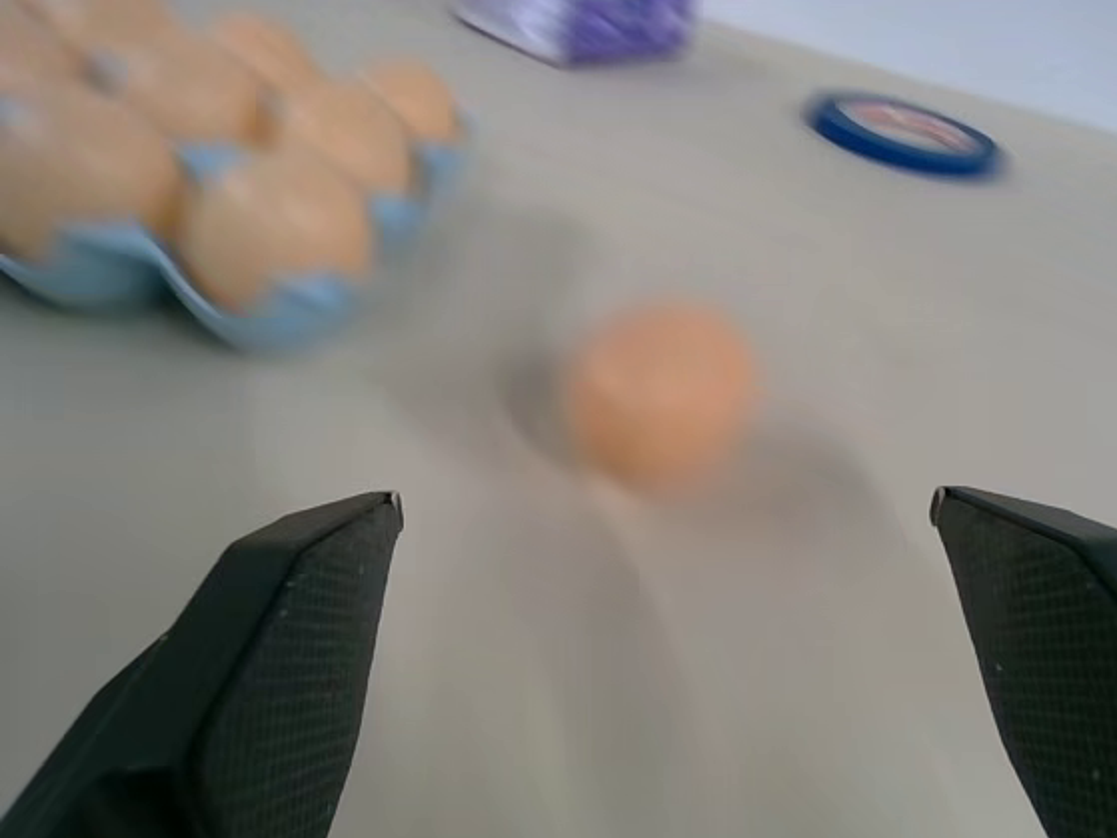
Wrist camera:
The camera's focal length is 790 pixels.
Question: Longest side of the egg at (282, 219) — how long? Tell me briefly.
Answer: The physical length of the egg at (282, 219) comes to roughly 0.04 meters.

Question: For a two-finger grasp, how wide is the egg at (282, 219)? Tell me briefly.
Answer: The estimated width of the egg at (282, 219) is 0.03 meters.

